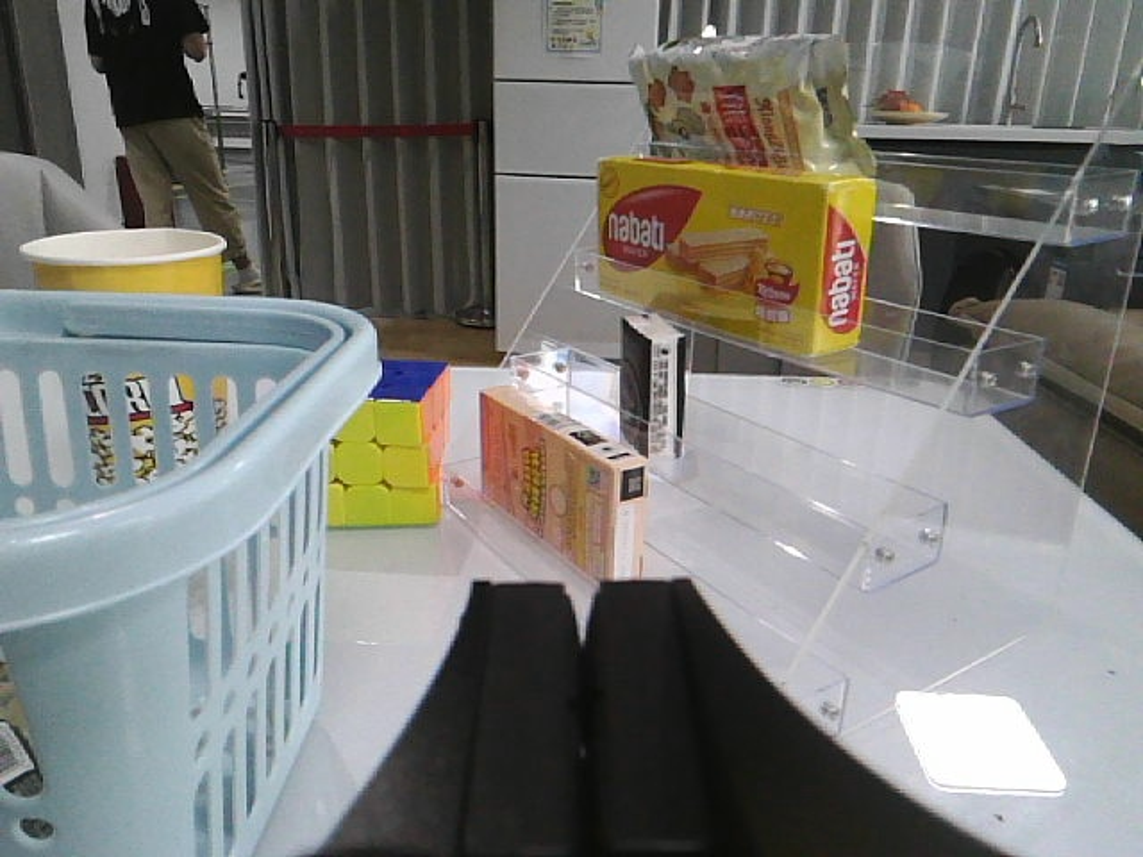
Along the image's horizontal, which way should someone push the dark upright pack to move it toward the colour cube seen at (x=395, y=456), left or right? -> left
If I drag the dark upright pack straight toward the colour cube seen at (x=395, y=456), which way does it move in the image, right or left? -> left
